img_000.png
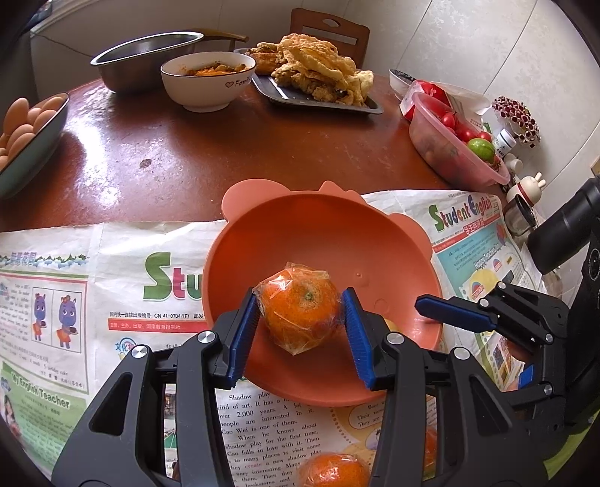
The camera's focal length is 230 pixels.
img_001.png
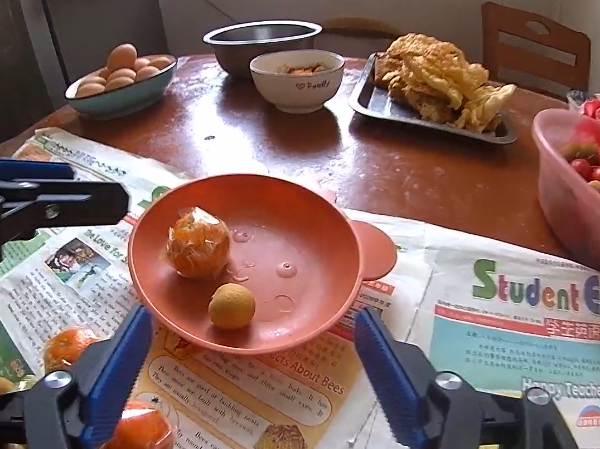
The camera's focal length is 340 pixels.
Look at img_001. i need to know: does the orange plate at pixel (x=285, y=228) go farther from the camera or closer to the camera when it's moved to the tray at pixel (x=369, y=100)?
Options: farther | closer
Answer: farther
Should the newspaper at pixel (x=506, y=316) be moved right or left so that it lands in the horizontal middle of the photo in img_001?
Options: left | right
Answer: left
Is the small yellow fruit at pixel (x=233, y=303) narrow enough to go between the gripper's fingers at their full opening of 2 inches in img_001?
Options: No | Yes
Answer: Yes
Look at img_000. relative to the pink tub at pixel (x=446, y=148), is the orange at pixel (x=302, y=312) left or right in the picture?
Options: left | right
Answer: left
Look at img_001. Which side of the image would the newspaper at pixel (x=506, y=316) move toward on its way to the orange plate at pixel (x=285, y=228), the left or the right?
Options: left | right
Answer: left
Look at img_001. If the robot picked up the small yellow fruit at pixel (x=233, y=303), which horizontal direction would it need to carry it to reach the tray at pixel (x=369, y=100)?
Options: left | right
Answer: right
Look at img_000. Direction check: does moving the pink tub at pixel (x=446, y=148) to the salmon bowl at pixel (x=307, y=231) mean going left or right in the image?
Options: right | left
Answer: left
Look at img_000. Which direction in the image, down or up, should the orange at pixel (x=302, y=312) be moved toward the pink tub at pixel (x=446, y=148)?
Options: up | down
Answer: up
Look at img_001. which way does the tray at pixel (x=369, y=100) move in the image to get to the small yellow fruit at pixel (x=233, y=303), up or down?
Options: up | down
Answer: down
